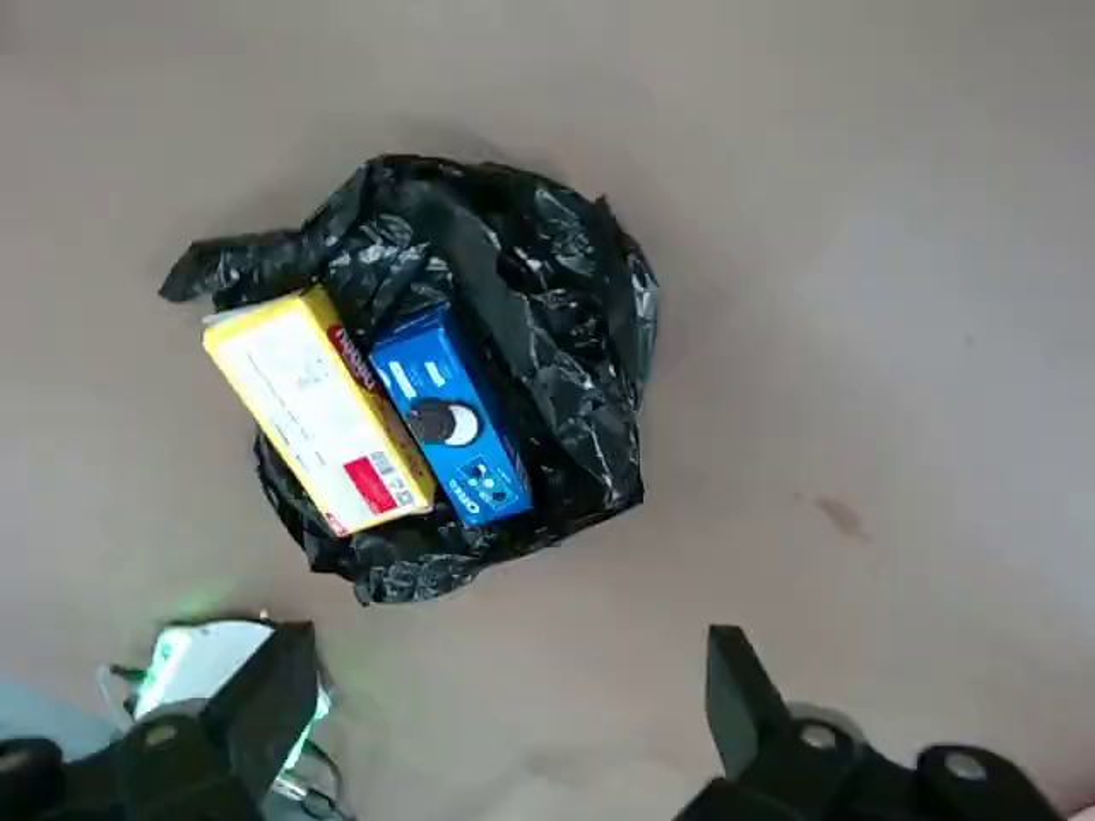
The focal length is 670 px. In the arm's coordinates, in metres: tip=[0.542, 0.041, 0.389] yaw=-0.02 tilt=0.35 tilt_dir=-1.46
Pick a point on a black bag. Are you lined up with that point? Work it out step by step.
Black bag: at (548, 291)
Going straight down, the gripper lands at: (521, 283)
Offset right in the picture ~ 0.017 m
Offset up in the picture ~ -0.007 m
Picture right, in the arm's axes = (cos(yaw), sin(yaw)) = (cos(-0.02), sin(-0.02)) = (1.000, -0.020)
Picture up, in the arm's axes = (-sin(yaw), cos(yaw)) = (0.020, 1.000)
Move = offset right * picture right + offset up * picture up = 0.017 * (1.000, -0.020) + (-0.007) * (0.020, 1.000) = (0.017, -0.007) m
New position = tip + move = (0.542, 0.041) + (0.017, -0.007) = (0.559, 0.034) m
Length of the move = sqrt(0.017**2 + (-0.007)**2) = 0.018 m
Lined up (within 0.02 m)? 0.018 < 0.02, so yes
